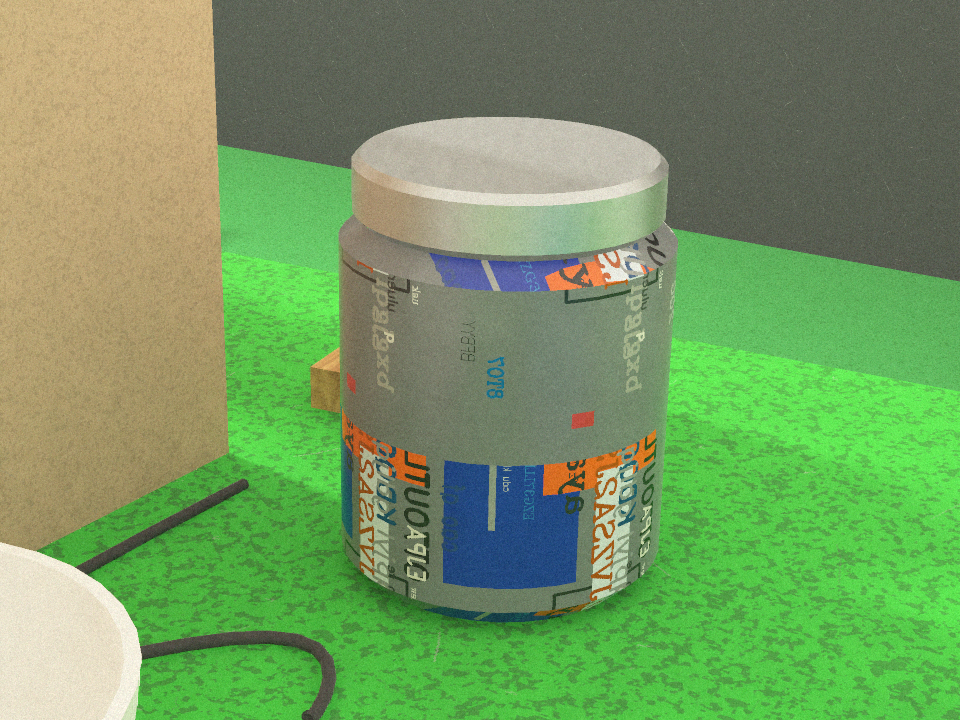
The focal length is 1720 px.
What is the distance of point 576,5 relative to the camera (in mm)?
3681

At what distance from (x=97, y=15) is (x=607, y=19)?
10.910 ft

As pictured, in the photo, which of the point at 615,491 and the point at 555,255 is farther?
the point at 615,491

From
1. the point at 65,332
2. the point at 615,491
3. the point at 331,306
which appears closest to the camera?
the point at 615,491

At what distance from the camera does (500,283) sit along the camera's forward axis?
36.8 cm

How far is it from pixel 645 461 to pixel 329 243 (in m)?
3.212

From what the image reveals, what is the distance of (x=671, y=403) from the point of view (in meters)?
0.529

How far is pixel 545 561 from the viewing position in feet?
1.289

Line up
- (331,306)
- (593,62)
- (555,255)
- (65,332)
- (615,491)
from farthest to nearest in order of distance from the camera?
(593,62) > (331,306) > (65,332) > (615,491) > (555,255)

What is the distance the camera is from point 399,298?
1.236 feet

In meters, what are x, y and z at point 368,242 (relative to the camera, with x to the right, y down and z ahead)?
(-0.025, -0.026, 0.386)

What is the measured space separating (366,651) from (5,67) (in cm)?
15.5

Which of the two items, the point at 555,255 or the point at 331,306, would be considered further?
the point at 331,306

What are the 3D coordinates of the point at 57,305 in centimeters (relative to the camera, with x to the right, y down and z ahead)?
(-10.3, -1.3, 42.0)

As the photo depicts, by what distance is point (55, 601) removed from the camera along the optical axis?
1.102ft

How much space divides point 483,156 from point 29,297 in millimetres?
114

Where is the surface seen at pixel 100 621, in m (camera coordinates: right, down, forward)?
(-0.071, 0.049, 0.324)

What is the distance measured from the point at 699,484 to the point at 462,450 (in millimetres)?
114

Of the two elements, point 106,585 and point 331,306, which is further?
point 331,306

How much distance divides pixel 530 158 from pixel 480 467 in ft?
0.234

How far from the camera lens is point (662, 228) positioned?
399 millimetres

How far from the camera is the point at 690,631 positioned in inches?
15.83

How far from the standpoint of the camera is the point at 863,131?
3439mm
